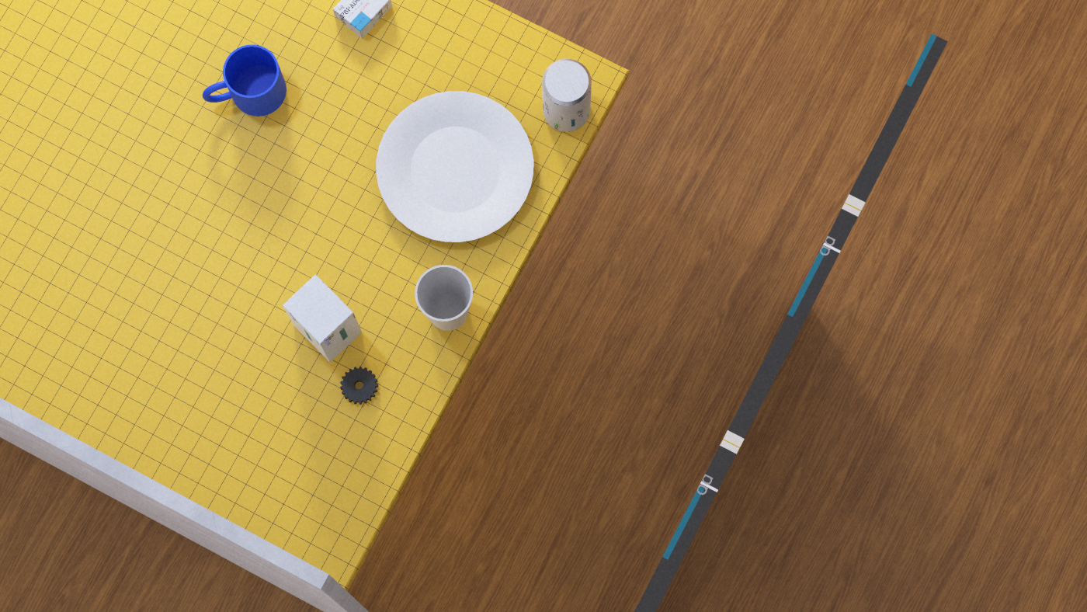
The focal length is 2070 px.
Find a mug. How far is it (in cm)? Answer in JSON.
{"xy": [251, 81], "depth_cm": 288.5}
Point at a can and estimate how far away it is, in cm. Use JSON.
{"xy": [566, 95], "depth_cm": 275.3}
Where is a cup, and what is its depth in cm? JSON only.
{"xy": [444, 296], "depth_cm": 281.3}
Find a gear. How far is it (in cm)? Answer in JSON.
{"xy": [355, 378], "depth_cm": 278.2}
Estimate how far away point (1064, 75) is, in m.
3.662
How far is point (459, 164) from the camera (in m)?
2.855
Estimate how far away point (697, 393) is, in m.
3.536
